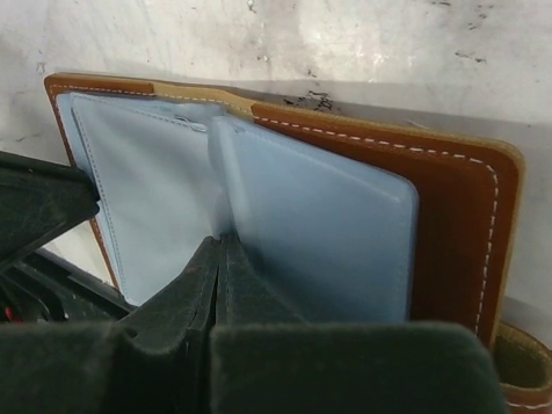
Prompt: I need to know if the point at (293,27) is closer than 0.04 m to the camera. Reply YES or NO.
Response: NO

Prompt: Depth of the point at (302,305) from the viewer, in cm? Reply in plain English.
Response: The point at (302,305) is at a depth of 12.7 cm.

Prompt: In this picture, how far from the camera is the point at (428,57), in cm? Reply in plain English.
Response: The range from the camera to the point at (428,57) is 8.9 cm.

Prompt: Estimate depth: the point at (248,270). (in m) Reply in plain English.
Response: The camera is separated from the point at (248,270) by 0.108 m.

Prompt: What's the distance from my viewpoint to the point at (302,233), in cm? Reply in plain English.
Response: In this image, the depth of the point at (302,233) is roughly 11.6 cm.

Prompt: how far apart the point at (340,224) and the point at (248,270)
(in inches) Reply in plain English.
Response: The real-world distance between the point at (340,224) and the point at (248,270) is approximately 0.9 in.

